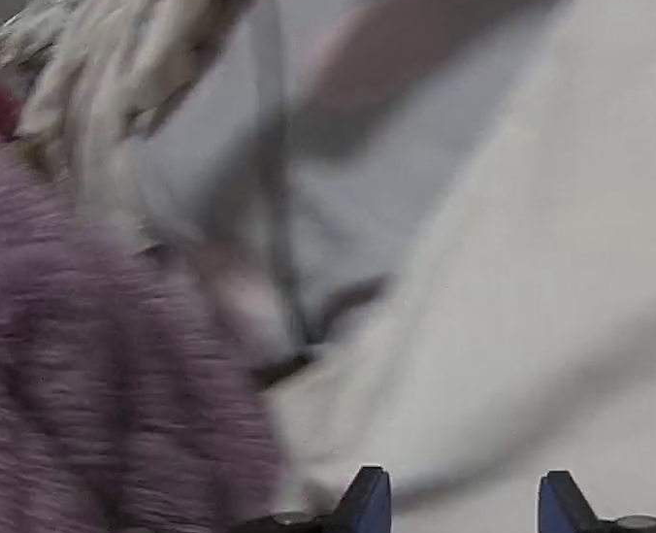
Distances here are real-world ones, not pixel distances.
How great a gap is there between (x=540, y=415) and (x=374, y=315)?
7.1 cm

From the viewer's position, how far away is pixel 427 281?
22.9 centimetres

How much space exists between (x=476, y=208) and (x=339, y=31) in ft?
0.498

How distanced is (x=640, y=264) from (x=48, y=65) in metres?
0.417

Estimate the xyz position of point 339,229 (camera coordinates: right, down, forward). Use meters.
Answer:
(0.004, -0.014, 0.279)

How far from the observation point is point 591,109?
0.730ft

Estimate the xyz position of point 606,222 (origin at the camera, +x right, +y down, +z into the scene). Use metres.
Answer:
(0.082, -0.014, 0.202)

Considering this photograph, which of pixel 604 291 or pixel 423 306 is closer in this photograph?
pixel 604 291

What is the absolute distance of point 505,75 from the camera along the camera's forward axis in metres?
0.264

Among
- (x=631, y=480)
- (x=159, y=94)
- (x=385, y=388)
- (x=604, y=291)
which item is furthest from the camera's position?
(x=159, y=94)

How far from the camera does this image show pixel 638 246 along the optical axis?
193 mm

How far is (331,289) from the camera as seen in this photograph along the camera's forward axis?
0.878ft

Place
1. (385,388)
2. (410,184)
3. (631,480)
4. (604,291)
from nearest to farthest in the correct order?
(631,480) → (604,291) → (385,388) → (410,184)

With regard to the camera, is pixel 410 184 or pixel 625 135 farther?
pixel 410 184

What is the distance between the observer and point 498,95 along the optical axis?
10.24 inches

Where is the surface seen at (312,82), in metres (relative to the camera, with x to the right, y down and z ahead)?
(-0.009, -0.086, 0.331)

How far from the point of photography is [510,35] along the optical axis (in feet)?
0.889

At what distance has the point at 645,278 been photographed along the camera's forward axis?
18.7cm

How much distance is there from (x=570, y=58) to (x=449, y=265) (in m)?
0.087

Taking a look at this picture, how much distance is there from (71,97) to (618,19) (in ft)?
1.122

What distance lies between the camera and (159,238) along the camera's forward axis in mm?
368

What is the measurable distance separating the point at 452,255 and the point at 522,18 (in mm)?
113

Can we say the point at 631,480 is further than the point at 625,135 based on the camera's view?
No
